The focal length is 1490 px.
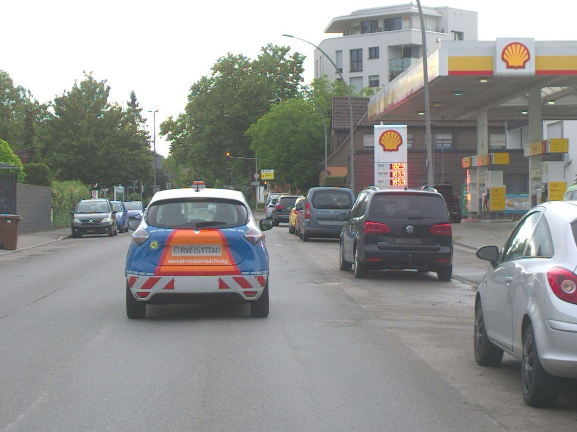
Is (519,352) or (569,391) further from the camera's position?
(519,352)

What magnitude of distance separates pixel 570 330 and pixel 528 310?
0.84 meters

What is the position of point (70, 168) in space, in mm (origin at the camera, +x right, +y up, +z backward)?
(-11524, 2485, -78829)

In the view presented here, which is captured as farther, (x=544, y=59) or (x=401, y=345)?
(x=544, y=59)

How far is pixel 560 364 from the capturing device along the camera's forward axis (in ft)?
32.9

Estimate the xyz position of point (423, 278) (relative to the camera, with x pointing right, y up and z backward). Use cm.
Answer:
(241, -111, -2670)

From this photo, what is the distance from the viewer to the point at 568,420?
1000 centimetres

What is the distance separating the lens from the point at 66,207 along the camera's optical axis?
69245 mm

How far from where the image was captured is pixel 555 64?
1835 inches

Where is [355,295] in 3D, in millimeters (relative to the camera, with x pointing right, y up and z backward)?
(986, -1163, -21969)

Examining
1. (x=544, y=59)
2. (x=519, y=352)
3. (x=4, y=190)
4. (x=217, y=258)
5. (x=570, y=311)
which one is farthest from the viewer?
(x=4, y=190)

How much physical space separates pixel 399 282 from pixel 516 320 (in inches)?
550

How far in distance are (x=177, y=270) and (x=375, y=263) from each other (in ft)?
33.4

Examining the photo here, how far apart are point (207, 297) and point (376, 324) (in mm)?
1954

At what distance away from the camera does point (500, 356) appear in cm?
1275

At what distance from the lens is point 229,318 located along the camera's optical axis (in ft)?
57.7

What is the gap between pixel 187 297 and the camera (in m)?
16.8

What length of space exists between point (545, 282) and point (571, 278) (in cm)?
40

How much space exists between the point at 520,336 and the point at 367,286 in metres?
12.7

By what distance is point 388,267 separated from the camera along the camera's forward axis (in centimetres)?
2669

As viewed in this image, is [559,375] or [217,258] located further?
[217,258]

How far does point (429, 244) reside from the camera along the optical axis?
2620 cm

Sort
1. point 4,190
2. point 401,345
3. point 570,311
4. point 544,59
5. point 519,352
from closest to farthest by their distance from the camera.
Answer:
point 570,311 < point 519,352 < point 401,345 < point 544,59 < point 4,190
